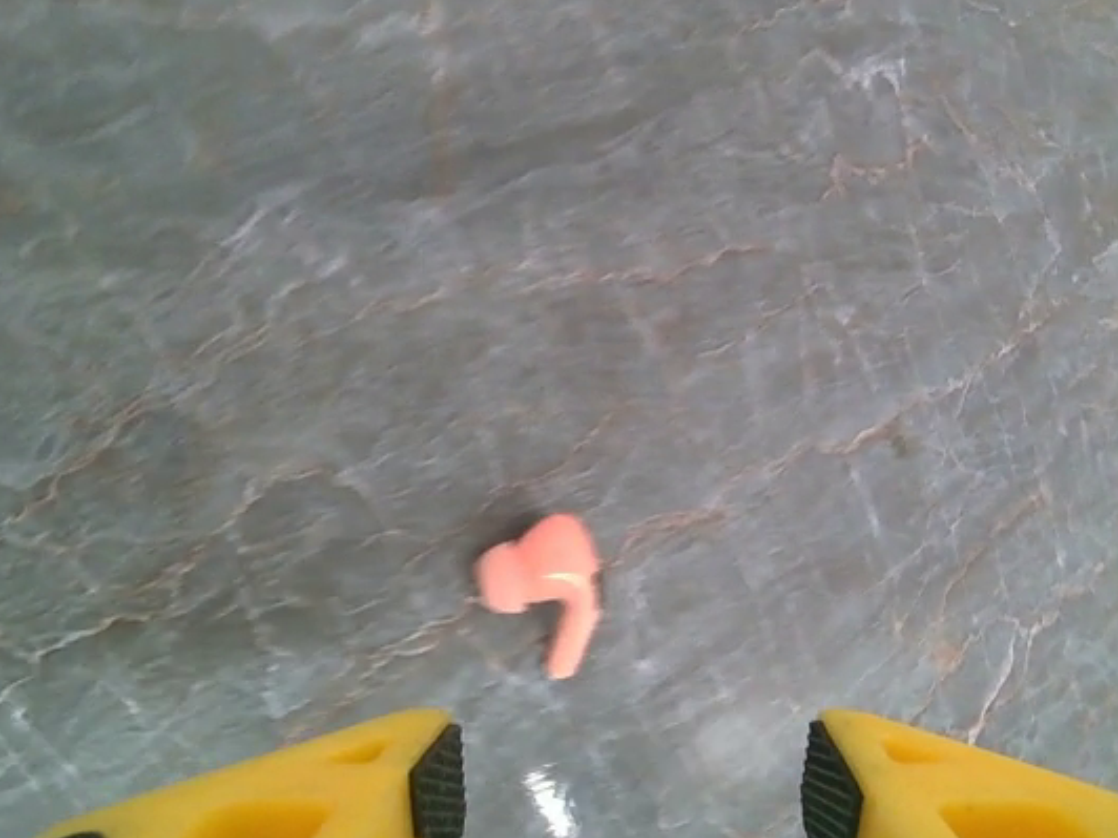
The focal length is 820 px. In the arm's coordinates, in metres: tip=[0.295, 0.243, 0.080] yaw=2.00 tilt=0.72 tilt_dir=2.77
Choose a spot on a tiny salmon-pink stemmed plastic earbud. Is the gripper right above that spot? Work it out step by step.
Tiny salmon-pink stemmed plastic earbud: pixel (547, 566)
Going straight down, the gripper lands at: (436, 636)
Offset right in the picture ≈ 0.018 m
Offset up in the picture ≈ 0.013 m
Picture right, in the arm's axes = (cos(yaw), sin(yaw)) = (cos(2.00), sin(2.00)) = (-0.416, 0.909)
Picture up, in the arm's axes = (-sin(yaw), cos(yaw)) = (-0.909, -0.416)
Move = offset right * picture right + offset up * picture up = 0.018 * (-0.416, 0.909) + 0.013 * (-0.909, -0.416) = (-0.019, 0.011) m
Goal = tip + move = (0.295, 0.243) + (-0.019, 0.011) = (0.276, 0.254) m
Distance to move = sqrt((-0.019)^2 + 0.011^2) = 0.022 m
Lined up (within 0.02 m)? 0.022 >= 0.02, so no
